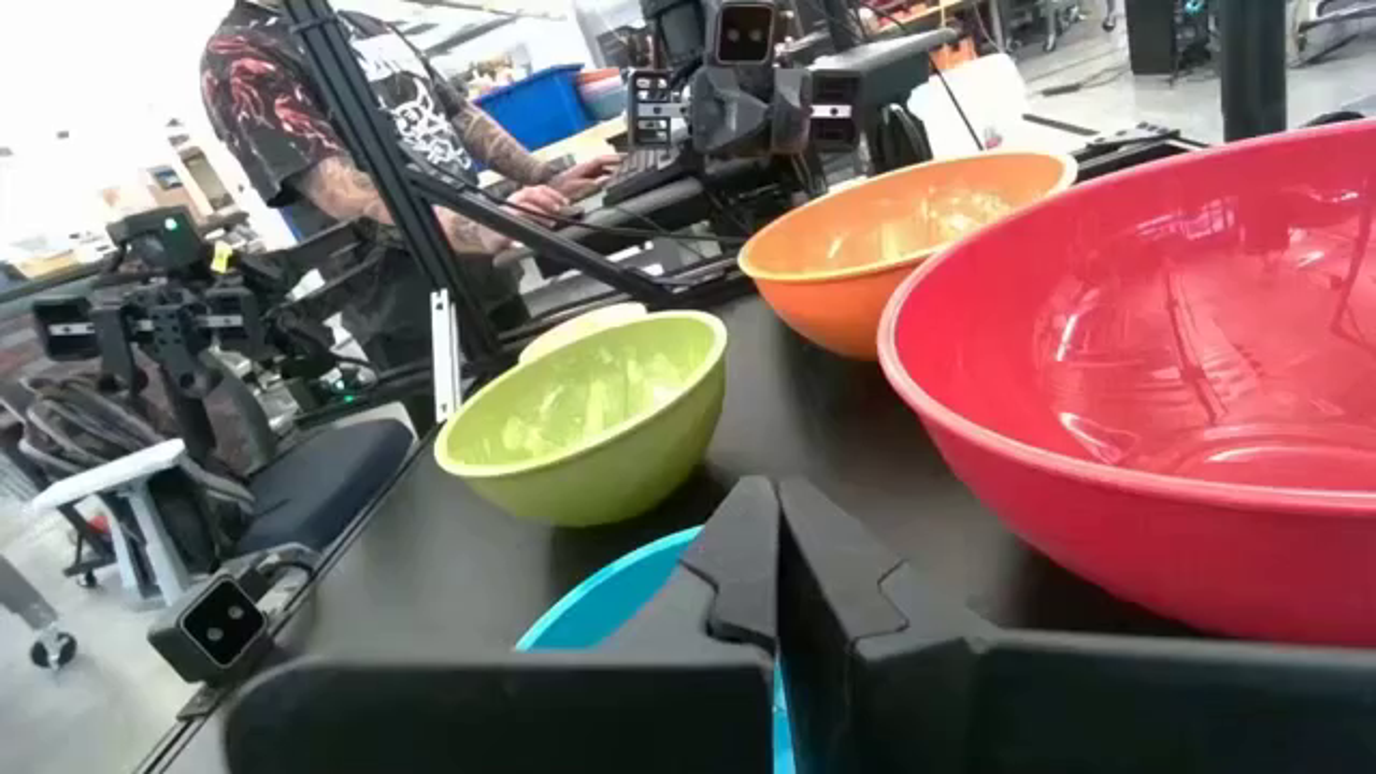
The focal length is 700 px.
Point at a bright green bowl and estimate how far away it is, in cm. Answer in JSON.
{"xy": [532, 431], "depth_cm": 48.2}
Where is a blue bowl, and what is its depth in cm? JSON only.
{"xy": [637, 570], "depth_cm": 26.0}
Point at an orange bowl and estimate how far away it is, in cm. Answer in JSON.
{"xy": [805, 248], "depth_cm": 54.0}
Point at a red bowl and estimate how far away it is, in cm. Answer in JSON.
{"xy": [1129, 340], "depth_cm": 30.8}
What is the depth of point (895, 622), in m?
0.062
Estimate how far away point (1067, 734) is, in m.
0.036
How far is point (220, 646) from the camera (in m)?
0.435
